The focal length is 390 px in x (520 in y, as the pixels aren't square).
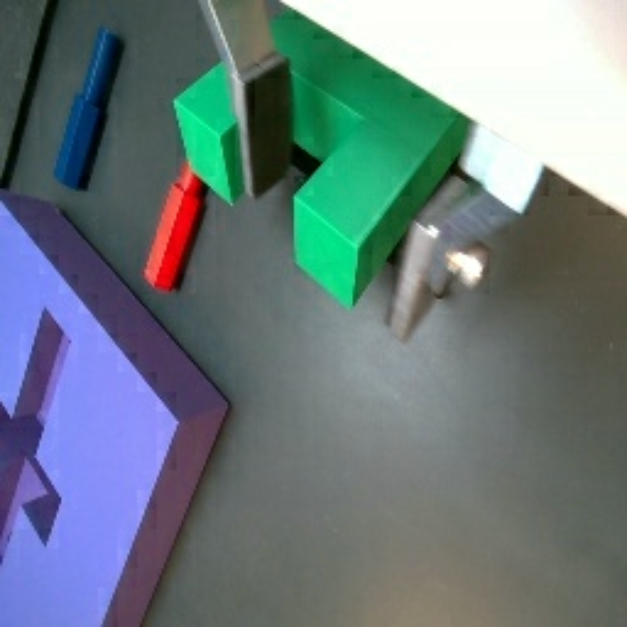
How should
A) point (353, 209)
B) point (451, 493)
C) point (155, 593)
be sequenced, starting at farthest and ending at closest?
1. point (155, 593)
2. point (451, 493)
3. point (353, 209)

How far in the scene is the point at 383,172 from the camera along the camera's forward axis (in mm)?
150

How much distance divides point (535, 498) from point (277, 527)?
15.2cm

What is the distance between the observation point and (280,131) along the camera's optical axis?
0.163 meters

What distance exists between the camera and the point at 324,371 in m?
0.240

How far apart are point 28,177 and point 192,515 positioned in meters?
0.292

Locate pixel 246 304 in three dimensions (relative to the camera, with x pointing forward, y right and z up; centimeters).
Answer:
(26.4, -4.1, 0.6)

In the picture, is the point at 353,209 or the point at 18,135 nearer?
the point at 353,209

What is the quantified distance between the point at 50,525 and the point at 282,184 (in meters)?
0.252

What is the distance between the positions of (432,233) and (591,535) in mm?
159

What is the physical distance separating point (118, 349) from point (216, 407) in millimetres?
67

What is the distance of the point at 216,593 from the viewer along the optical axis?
27.4 cm

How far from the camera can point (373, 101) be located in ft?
0.552

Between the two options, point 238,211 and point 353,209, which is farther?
point 238,211

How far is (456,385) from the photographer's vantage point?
20.9 centimetres

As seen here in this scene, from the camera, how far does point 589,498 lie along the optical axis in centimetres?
18.4

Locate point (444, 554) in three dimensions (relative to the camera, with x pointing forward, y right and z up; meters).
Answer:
(0.211, 0.077, -0.099)

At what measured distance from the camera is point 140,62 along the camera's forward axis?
305 mm

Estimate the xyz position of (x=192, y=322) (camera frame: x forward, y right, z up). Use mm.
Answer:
(283, -84, -3)

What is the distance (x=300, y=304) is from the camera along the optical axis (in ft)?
0.812

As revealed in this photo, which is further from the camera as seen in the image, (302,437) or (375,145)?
(302,437)

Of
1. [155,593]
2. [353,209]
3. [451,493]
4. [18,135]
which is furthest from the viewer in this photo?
[18,135]

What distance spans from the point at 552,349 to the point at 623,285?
3.7cm
